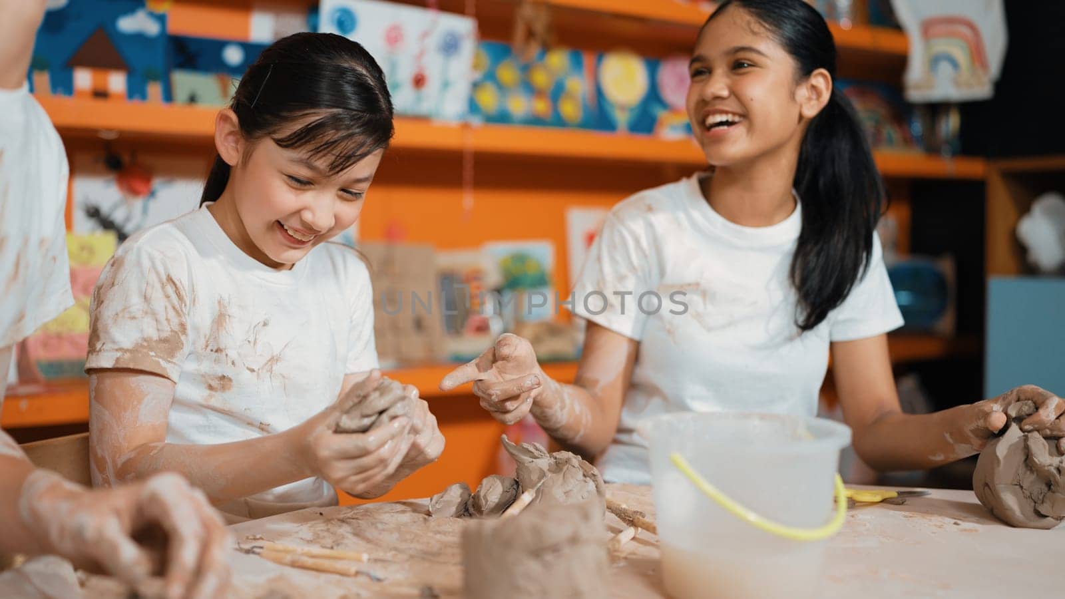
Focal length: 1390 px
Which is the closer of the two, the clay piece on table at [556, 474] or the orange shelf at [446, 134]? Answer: The clay piece on table.
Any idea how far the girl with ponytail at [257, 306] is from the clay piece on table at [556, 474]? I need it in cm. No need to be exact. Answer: 43 cm.
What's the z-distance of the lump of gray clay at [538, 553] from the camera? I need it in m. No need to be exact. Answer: 1.18 m.
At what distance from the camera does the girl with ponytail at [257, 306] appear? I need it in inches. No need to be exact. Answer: 65 in.
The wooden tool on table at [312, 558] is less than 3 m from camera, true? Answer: Yes.
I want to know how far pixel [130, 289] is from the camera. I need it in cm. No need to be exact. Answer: 152 cm.
